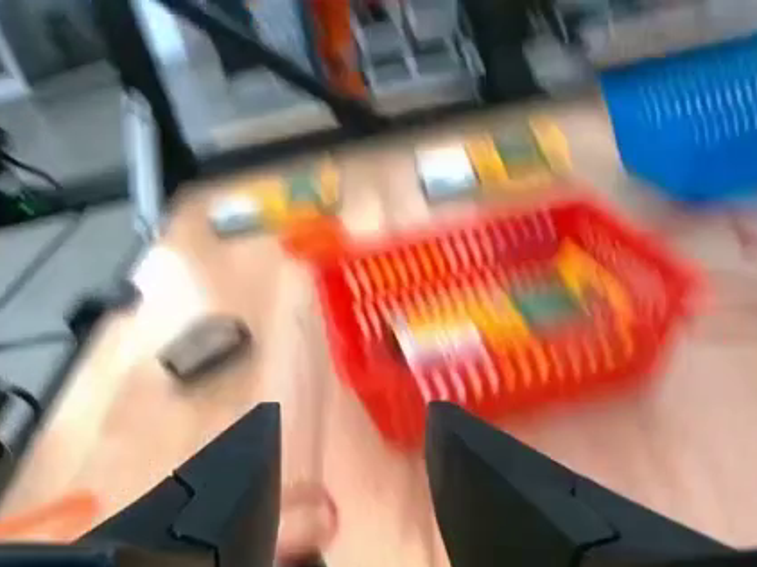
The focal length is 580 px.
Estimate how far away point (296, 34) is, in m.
0.566
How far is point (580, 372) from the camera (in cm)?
24.9
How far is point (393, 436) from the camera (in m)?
0.262
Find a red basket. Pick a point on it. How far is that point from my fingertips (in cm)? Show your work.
Where the fingertips would meet: pixel (351, 424), depth ≈ 10.9 cm
Red basket: pixel (556, 365), depth ≈ 24.5 cm
Forward = object depth − fingertip depth = 24.5 − 10.9 = 13.6 cm
Right of the fingertips ≈ 10.0 cm
Down from the fingertips ≈ -0.2 cm
Straight-line distance = √(forward² + right² + down²) = √(13.6² + 10.0² + (-0.2)²) = 16.9 cm
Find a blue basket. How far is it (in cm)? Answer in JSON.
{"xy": [729, 110], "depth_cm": 42.7}
